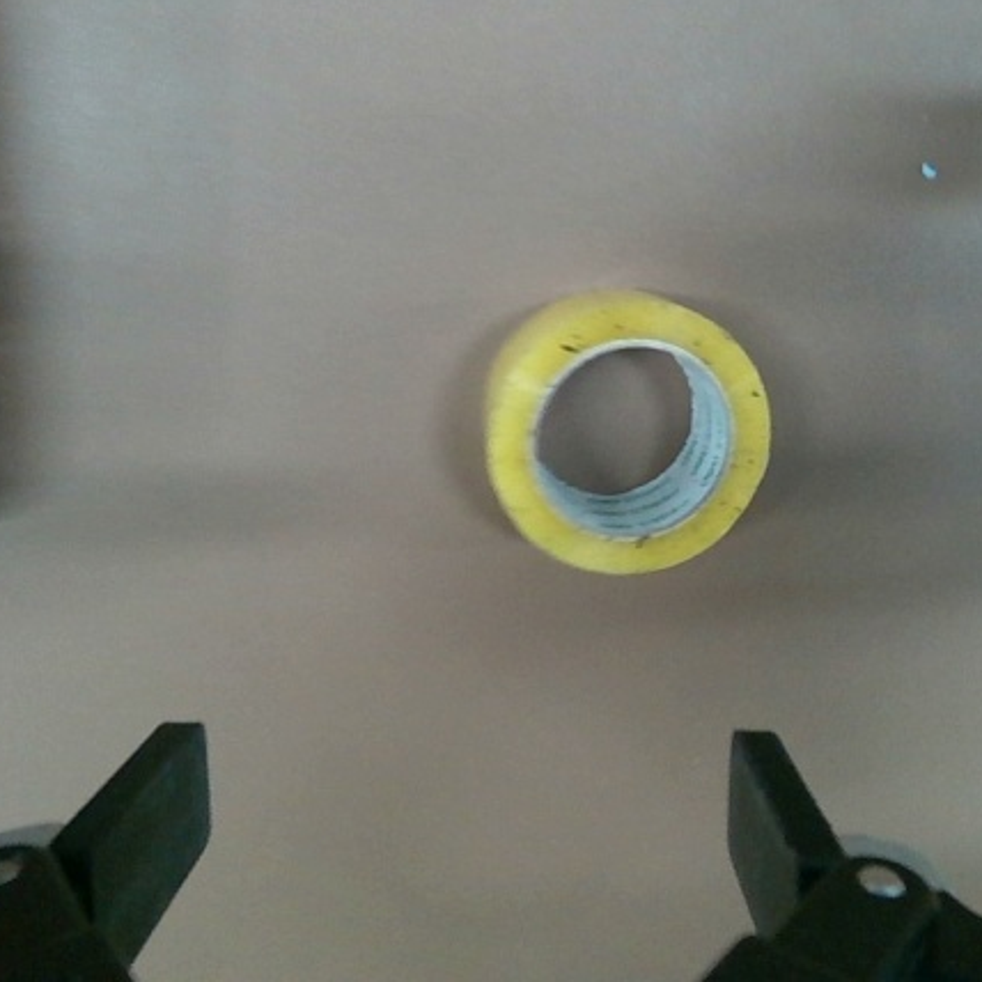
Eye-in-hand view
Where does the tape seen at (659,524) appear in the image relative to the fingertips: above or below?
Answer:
Above
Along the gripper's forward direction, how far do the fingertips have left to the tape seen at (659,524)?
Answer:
20 centimeters
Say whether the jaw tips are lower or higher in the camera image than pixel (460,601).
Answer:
Lower
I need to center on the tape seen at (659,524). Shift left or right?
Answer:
Right
